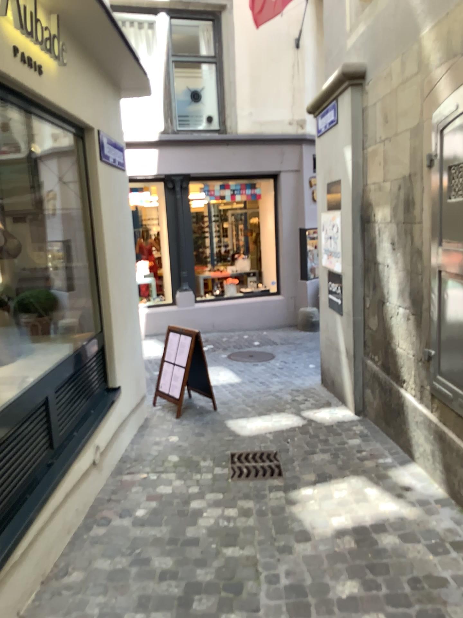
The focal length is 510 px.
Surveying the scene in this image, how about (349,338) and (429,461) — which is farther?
(349,338)

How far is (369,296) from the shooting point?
4.25m

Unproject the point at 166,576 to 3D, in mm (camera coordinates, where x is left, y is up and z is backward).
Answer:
(308, -1257, -2369)

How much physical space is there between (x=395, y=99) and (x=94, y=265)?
238 cm

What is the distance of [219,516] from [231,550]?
36 cm

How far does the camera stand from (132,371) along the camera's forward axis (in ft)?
14.8

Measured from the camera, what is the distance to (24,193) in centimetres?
366

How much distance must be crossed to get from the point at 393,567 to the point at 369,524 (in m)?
0.40

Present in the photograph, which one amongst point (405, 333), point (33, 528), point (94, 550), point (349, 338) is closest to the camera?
point (33, 528)

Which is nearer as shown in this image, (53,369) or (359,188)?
(53,369)

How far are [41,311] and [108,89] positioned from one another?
1742 mm

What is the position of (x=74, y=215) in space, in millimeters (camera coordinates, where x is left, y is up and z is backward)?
(1129, 660, -3635)

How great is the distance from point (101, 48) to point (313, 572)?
3.36m

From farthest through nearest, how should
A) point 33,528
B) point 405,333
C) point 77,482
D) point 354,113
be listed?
point 354,113 → point 405,333 → point 77,482 → point 33,528

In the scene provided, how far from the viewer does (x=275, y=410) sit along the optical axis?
4.99m

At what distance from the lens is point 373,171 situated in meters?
3.96

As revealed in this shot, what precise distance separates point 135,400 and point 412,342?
8.02 feet

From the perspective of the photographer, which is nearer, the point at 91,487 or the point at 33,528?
the point at 33,528

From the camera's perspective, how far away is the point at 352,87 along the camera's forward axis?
14.1 ft

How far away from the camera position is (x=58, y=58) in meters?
2.79

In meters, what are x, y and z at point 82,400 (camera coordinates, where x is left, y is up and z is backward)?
(0.95, -0.59, -3.21)

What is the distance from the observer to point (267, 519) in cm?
290

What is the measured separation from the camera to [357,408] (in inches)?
183
